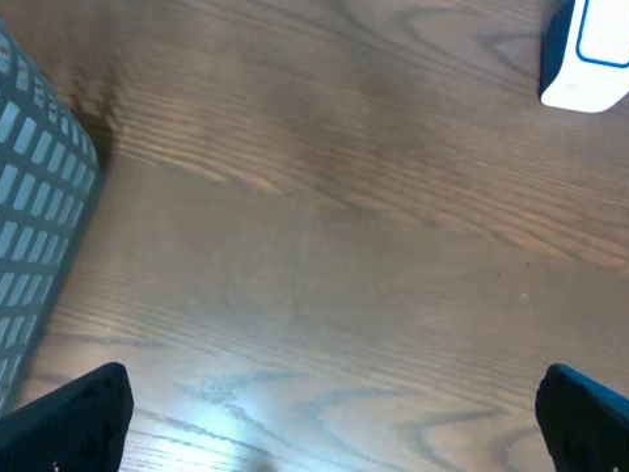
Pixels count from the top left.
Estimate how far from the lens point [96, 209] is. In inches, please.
17.9 in
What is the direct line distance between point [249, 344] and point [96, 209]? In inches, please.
8.5 in
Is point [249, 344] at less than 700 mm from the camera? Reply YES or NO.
YES
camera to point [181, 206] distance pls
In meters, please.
0.461 m
